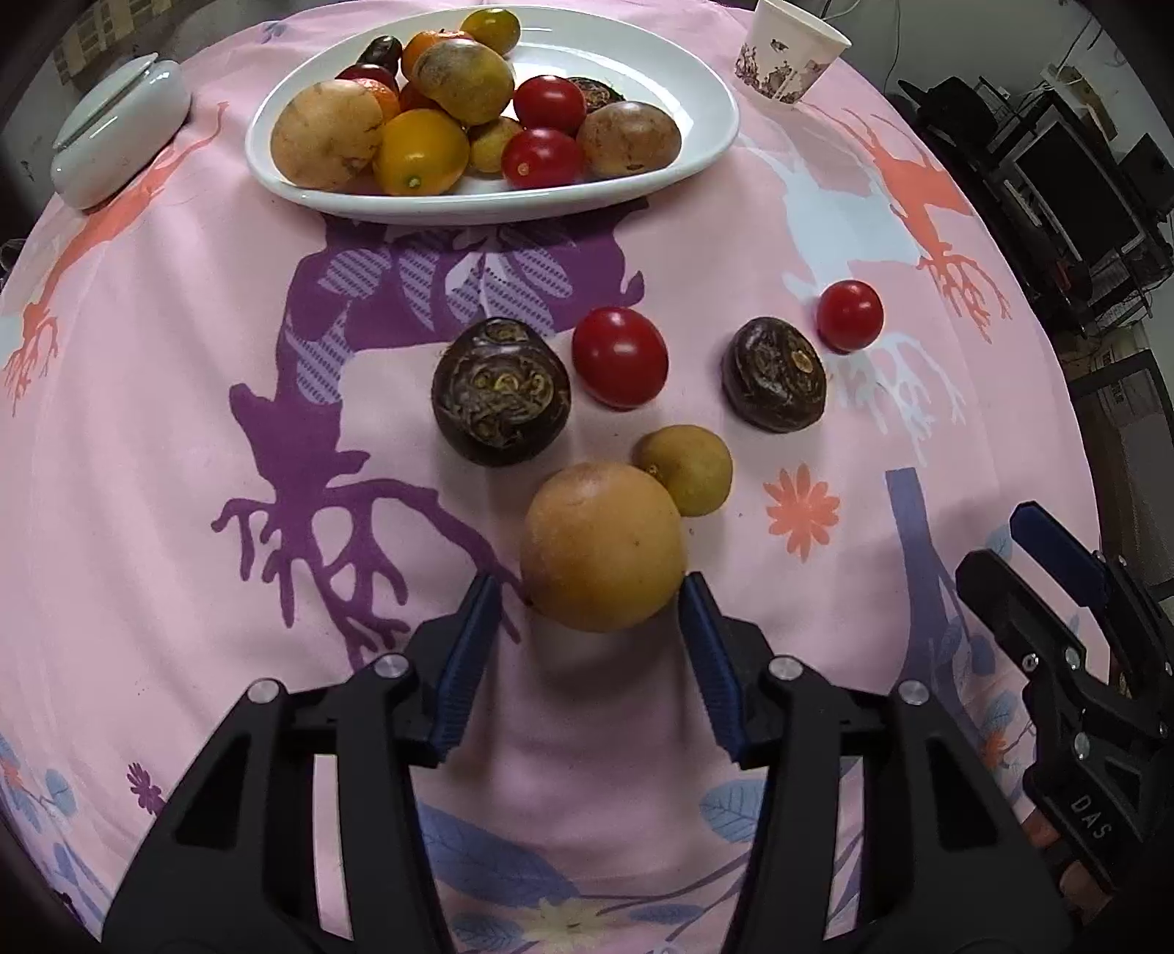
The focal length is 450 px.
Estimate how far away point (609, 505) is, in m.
0.108
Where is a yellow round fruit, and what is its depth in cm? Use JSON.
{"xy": [601, 534], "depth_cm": 10.4}
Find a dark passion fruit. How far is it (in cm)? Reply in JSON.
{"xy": [499, 382], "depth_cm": 12.1}
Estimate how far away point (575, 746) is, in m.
0.117
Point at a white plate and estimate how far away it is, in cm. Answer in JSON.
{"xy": [703, 100], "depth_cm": 18.3}
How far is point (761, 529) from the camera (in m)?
0.145
